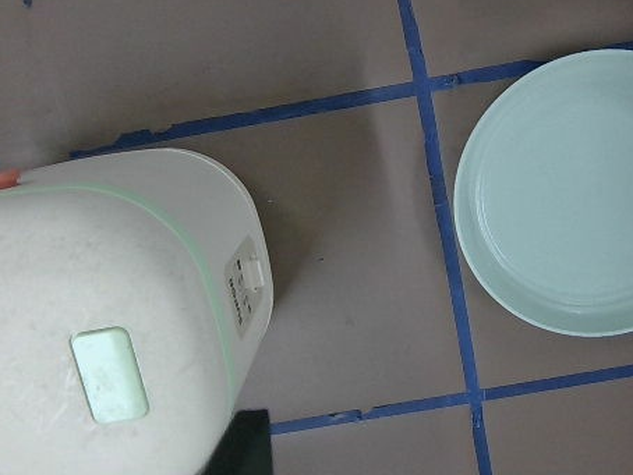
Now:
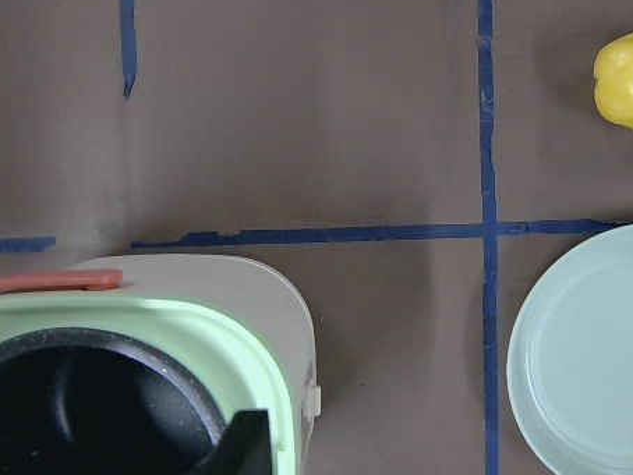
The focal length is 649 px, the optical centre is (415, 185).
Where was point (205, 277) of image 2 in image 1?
[114, 167]
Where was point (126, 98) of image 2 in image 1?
[28, 6]
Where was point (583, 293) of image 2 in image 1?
[526, 137]
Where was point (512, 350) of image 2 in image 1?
[458, 205]
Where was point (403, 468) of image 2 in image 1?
[375, 333]
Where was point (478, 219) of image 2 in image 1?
[409, 77]
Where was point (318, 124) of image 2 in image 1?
[226, 2]
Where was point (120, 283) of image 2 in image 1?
[20, 181]
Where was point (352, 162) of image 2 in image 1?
[268, 37]
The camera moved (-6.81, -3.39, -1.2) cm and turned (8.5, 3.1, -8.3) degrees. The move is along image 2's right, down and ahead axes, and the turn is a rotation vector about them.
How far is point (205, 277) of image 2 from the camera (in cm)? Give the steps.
In image 1: (114, 167)
Lens distortion: small
Without the rotation = (114, 167) rotated by (-8.5, -3.1, 8.3) degrees = (69, 217)
Shift in x = 69 - 205 = -136 px
Pixels from centre = 69 - 415 = -346 px
Depth = (focal length × move right - pixels from centre × move ahead) / shift = (649 × (-6.81) - (-346) × (-1.2)) / (-136) = (-4419.69 - 415.2) / (-136) = -4834.89 / (-136) = 35.6 cm
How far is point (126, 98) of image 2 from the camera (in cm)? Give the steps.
In image 1: (28, 6)
Lens distortion: small
Without the rotation = (28, 6) rotated by (-8.5, -3.1, 8.3) degrees = (17, 46)
Shift in x = 17 - 126 = -109 px
Pixels from centre = 17 - 415 = -398 px
Depth = (focal length × move right - pixels from centre × move ahead) / shift = (649 × (-6.81) - (-398) × (-1.2)) / (-109) = (-4419.69 - 477.6) / (-109) = -4897.29 / (-109) = 44.9 cm
